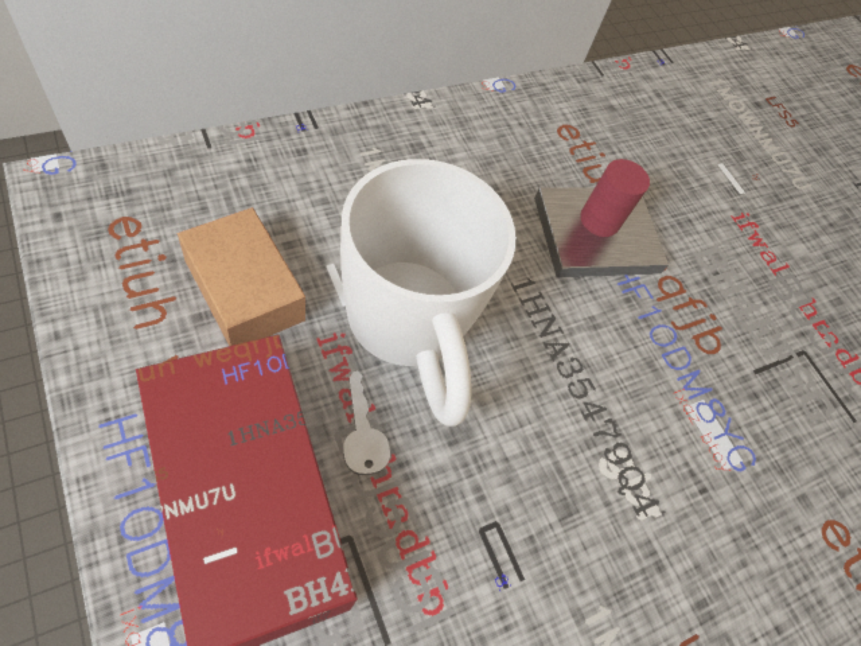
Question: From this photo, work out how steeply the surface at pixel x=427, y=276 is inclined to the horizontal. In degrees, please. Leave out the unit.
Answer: 1

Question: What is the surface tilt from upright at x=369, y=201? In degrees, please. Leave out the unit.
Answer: 2

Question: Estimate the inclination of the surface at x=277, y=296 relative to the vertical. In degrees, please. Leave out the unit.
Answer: 89

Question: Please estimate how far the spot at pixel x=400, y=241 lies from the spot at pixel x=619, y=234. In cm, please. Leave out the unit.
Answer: 13.0

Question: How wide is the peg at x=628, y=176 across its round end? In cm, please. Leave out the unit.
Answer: 2.4

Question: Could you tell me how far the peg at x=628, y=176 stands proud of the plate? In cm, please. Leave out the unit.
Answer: 3.7

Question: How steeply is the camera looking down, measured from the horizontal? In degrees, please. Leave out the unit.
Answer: 60

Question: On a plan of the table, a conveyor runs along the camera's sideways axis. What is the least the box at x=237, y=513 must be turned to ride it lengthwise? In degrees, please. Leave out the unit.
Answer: 69

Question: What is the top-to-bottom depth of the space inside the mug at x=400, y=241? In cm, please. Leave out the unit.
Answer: 6.9

